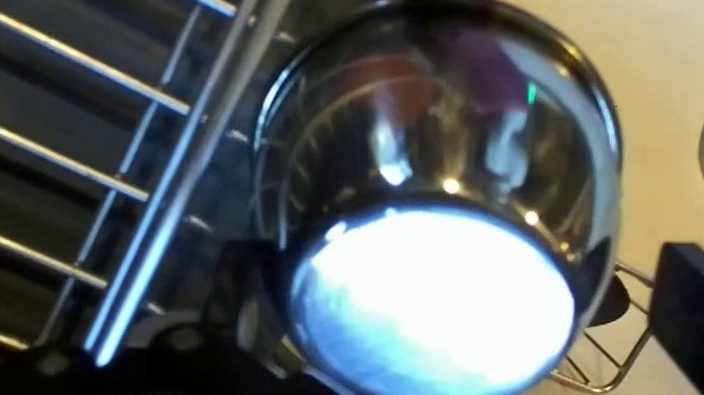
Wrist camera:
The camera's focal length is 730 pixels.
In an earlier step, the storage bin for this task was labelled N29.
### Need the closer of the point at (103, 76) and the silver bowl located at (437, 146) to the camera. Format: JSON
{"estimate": "silver bowl located at (437, 146)"}

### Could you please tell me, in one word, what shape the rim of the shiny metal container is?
Round

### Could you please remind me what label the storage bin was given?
The storage bin was labelled N29.

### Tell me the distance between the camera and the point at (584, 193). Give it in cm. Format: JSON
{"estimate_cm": 14}

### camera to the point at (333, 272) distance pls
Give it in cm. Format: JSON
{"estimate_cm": 14}

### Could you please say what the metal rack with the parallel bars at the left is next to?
A shiny metal bowl

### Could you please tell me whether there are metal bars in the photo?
Yes, there are.

